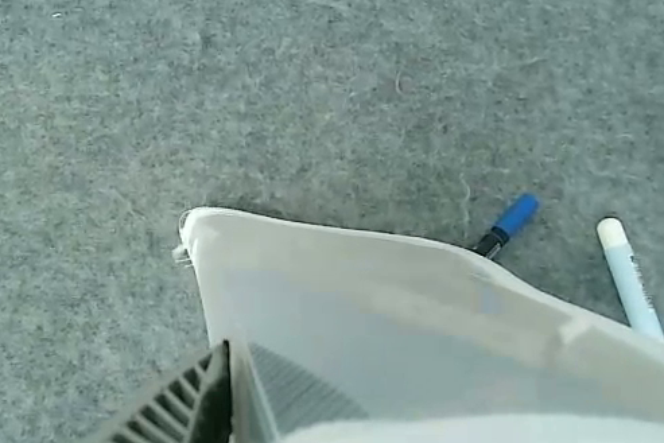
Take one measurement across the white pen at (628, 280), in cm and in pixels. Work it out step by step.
Real size ≈ 5.8 cm
Edges: (606, 218), (649, 336)
Size in the image = sqrt((649 - 606)^2 + (336 - 218)^2) = 126 px
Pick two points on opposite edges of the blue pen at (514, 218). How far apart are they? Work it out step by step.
Real size ≈ 3.7 cm
Edges: (481, 253), (535, 197)
Size in the image = sqrt((535 - 481)^2 + (253 - 197)^2) = 78 px
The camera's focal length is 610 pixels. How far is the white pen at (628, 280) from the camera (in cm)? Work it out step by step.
Depth = focal length * real size / size in the image = 610 * 5.8 / 126 = 28.1 cm
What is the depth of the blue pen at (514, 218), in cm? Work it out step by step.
Depth = focal length * real size / size in the image = 610 * 3.7 / 78 = 28.9 cm
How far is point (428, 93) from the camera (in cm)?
30.1
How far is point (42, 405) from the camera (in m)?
0.268
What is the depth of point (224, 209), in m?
0.286
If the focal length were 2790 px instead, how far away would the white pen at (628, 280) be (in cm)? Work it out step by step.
Depth = focal length * real size / size in the image = 2790 * 5.8 / 126 = 128.4 cm
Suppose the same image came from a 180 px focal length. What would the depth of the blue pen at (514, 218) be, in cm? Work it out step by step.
Depth = focal length * real size / size in the image = 180 * 3.7 / 78 = 8.5 cm
